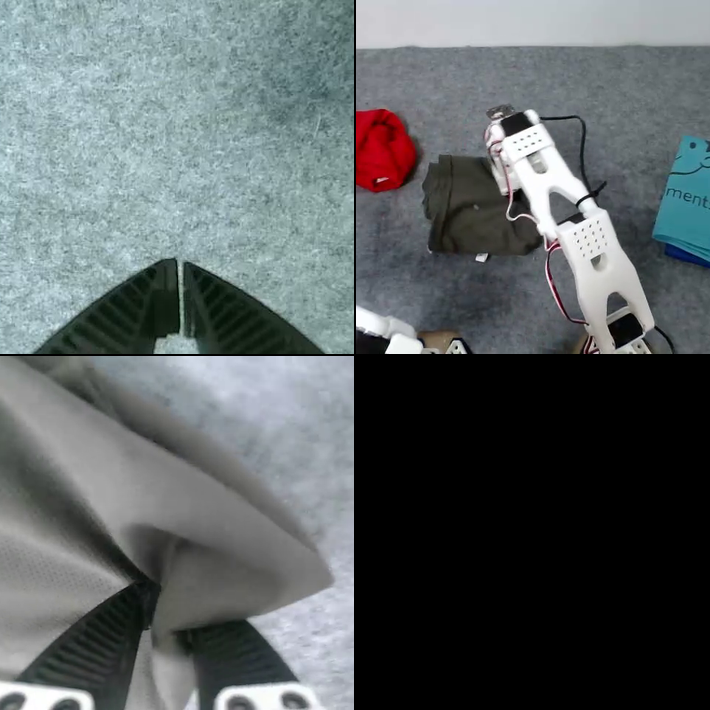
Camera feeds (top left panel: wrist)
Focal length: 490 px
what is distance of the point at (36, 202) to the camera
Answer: From the viewpoint of this photo, the point at (36, 202) is 20.5 centimetres away.
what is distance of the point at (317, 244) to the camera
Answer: From the viewpoint of this photo, the point at (317, 244) is 18.7 centimetres away.
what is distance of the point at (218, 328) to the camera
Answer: From the viewpoint of this photo, the point at (218, 328) is 10.4 centimetres away.
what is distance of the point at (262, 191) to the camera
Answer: From the viewpoint of this photo, the point at (262, 191) is 18.5 centimetres away.
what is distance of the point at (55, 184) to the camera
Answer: From the viewpoint of this photo, the point at (55, 184) is 20.1 centimetres away.
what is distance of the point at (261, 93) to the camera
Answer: From the viewpoint of this photo, the point at (261, 93) is 17.4 centimetres away.
